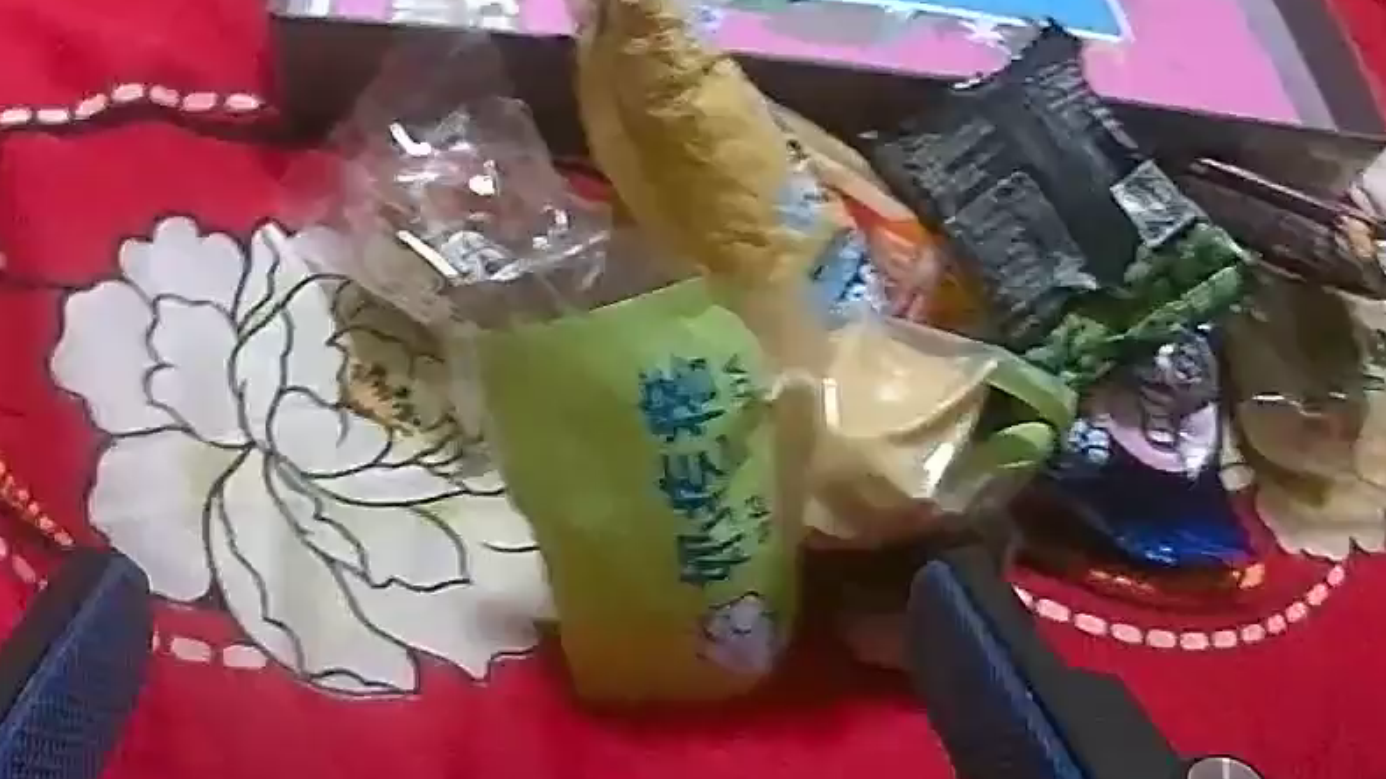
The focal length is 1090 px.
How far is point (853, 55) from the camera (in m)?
0.260
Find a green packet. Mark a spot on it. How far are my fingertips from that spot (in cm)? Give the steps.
Where the fingertips would meet: at (537, 551), depth: about 13.1 cm
Green packet: at (644, 456), depth: about 15.2 cm
Ahead = object depth - fingertip depth = 15.2 - 13.1 = 2.1 cm
Right of the fingertips: about 1.5 cm
Down from the fingertips: about -0.8 cm
Straight-line distance = sqrt(ahead^2 + right^2 + down^2) = sqrt(2.1^2 + 1.5^2 + (-0.8)^2) = 2.7 cm
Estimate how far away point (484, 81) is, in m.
0.194
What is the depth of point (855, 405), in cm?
15.3
